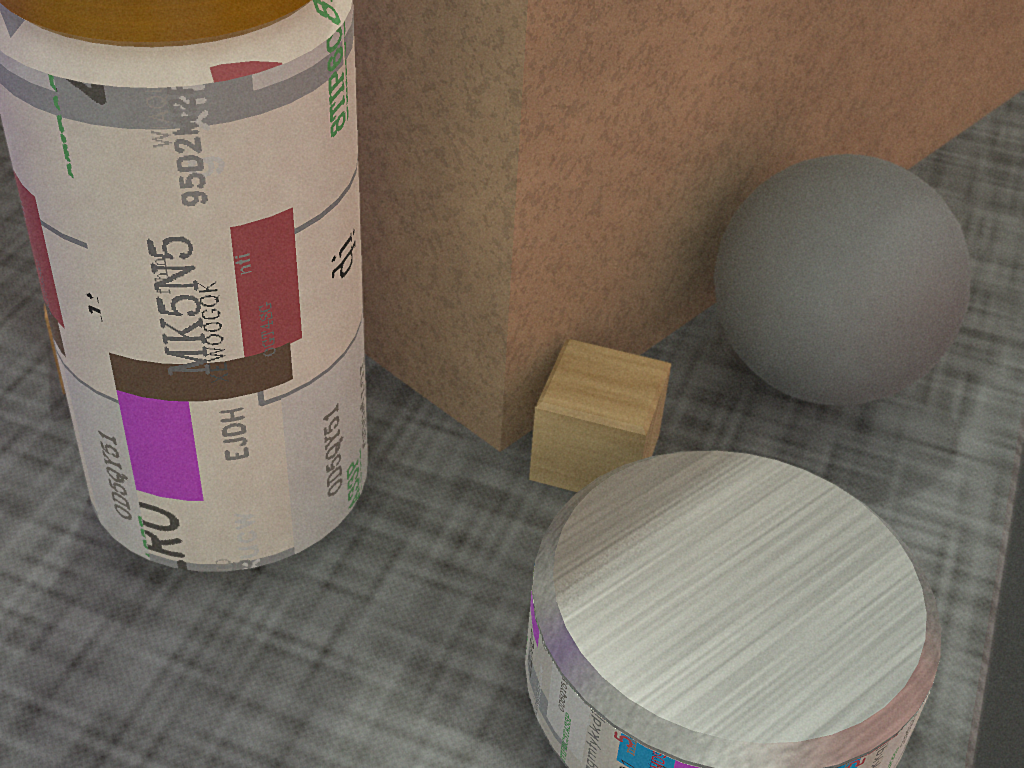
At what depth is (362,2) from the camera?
1.003 ft

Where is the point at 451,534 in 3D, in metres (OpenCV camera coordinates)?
(-0.015, 0.037, 0.331)

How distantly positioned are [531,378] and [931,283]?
102 mm

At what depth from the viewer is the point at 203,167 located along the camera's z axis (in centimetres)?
23.9

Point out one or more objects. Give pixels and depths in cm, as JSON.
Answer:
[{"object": "cube", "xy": [596, 414], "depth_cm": 32.5}]

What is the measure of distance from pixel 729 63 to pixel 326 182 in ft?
0.42

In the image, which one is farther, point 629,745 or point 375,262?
point 375,262

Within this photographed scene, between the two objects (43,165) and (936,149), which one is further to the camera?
(936,149)

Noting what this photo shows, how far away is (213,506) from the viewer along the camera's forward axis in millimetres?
296

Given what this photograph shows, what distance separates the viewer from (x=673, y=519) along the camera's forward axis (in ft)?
0.95

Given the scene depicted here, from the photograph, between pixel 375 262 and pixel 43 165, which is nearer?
pixel 43 165

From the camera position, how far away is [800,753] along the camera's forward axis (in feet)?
0.82

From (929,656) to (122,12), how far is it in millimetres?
193

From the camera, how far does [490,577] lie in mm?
321

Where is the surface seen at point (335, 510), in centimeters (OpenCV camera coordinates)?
(-4.2, 3.0, 31.9)

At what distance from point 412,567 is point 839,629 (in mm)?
104

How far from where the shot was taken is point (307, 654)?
0.991 ft

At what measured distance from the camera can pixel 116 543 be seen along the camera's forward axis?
323 mm
